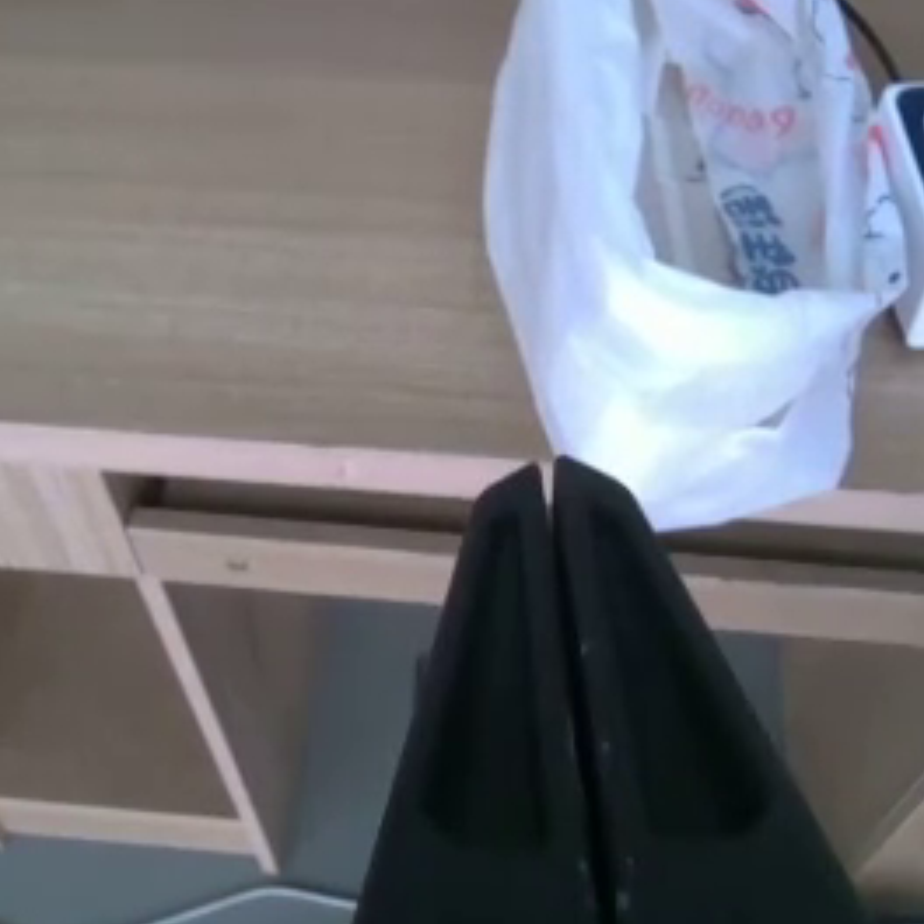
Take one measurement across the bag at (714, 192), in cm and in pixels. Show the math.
Physical span ≈ 19.7 cm
Endpoints: (488, 246), (879, 153)
Apparent span = √((879 - 488)² + (246 - 153)²) = 402 px
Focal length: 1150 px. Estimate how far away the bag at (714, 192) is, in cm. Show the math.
Distance = focal length · physical span / apparent span = 1150 · 19.7 / 402 = 56.4 cm
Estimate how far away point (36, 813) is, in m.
1.103
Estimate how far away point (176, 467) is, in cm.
52.8
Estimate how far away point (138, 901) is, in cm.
115.6
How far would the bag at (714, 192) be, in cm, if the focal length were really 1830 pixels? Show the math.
Distance = focal length · physical span / apparent span = 1830 · 19.7 / 402 = 89.7 cm
